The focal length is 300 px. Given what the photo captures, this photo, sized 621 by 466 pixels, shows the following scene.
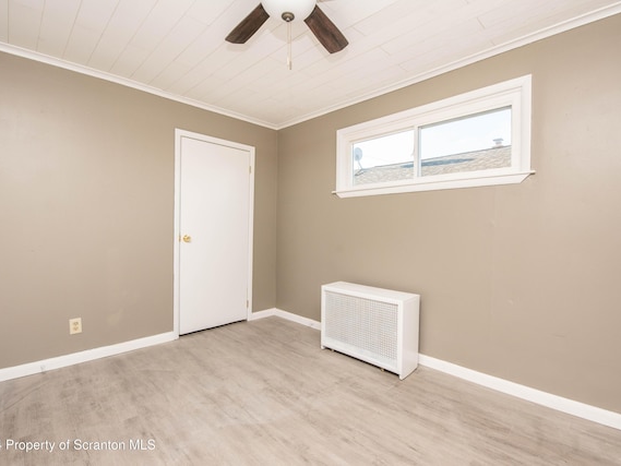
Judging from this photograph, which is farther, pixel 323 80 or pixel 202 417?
pixel 323 80

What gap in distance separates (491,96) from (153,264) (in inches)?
130

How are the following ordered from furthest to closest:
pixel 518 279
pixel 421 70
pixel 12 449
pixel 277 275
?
pixel 277 275 → pixel 421 70 → pixel 518 279 → pixel 12 449

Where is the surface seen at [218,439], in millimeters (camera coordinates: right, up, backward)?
(-515, -1159, -1670)

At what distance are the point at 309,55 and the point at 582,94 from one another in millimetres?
1836

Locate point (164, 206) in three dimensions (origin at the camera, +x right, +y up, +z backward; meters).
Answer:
(-1.49, 0.27, -3.03)

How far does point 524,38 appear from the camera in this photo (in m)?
2.04

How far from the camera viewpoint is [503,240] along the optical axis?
218 cm

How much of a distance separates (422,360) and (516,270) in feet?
3.54

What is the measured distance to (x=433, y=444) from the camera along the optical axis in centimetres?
163

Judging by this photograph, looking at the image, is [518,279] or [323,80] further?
[323,80]

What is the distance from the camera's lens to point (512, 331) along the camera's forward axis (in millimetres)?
2134

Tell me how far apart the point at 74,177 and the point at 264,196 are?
1.97m

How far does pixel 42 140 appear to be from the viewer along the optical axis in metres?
2.38

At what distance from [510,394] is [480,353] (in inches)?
12.0

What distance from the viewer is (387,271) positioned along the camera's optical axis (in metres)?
2.84

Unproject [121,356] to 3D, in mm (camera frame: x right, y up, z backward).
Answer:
(-1708, -1116, -2690)

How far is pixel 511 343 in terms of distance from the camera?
214 cm

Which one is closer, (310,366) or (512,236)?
(512,236)

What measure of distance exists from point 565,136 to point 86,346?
401 centimetres

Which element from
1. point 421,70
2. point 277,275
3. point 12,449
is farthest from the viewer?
point 277,275

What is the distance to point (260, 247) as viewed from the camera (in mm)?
3882

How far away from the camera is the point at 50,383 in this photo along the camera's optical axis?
220cm
